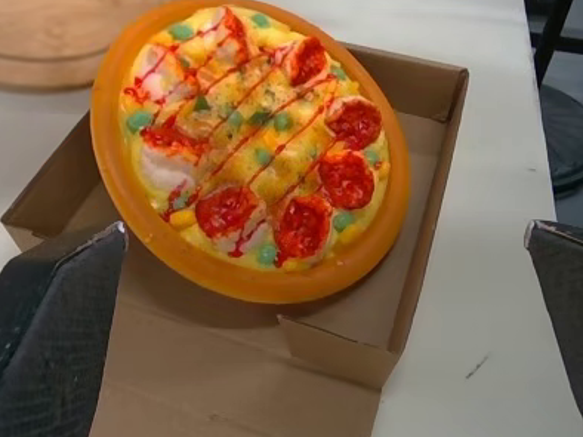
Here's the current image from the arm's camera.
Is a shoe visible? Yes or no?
No
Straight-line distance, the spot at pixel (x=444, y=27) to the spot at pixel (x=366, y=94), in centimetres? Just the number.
15.7
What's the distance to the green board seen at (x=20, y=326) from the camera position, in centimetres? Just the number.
Not in the image
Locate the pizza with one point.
(x=252, y=142)
